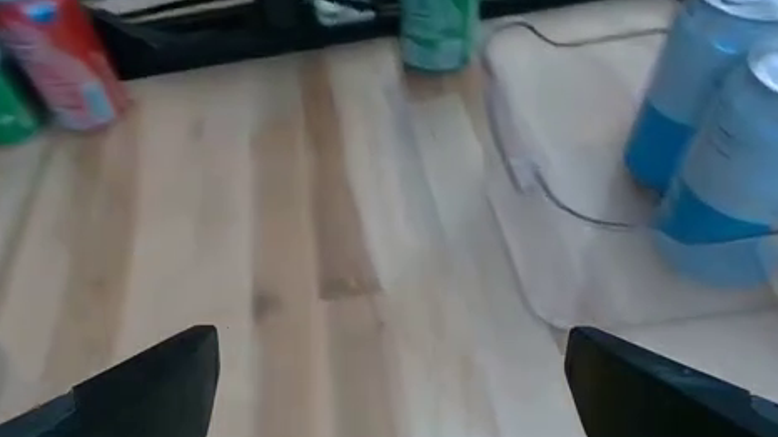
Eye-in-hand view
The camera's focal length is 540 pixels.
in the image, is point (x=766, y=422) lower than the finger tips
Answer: yes
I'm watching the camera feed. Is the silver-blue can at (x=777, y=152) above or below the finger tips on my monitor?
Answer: above
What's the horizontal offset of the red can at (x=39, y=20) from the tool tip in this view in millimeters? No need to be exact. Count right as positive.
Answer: -236
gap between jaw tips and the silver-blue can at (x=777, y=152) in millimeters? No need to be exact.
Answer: 233
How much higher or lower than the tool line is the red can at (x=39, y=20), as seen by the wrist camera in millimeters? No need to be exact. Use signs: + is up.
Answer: +81
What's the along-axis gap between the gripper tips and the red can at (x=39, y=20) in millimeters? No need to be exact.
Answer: 340
